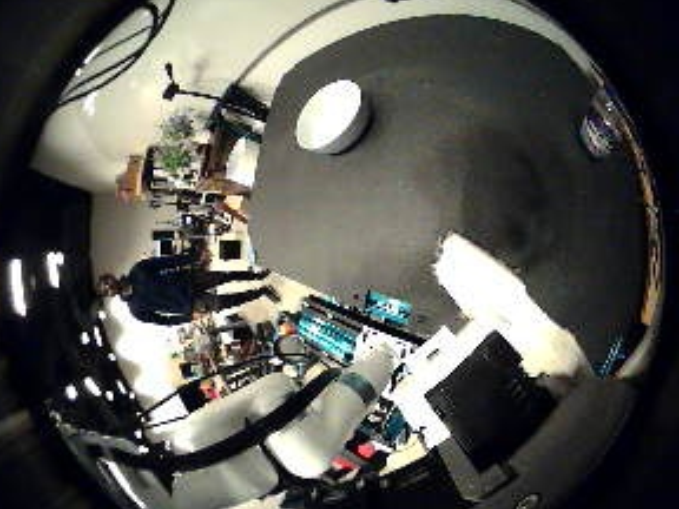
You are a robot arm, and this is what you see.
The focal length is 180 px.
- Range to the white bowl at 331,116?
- 15.9 inches
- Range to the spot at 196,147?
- 41.0 inches
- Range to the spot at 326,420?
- 9.5 inches
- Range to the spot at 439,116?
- 10.4 inches
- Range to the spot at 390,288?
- 13.3 inches
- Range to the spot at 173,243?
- 145.8 inches
